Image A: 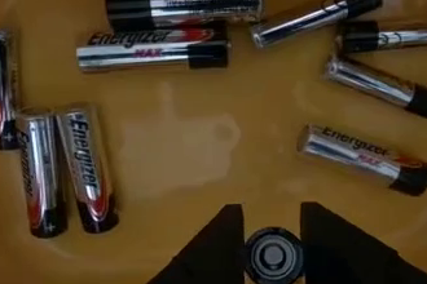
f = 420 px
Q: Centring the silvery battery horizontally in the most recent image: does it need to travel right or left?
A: Right
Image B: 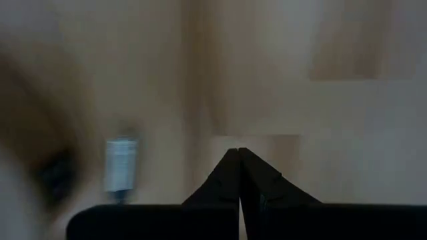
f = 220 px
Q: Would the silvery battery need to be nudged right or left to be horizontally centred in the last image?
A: Right
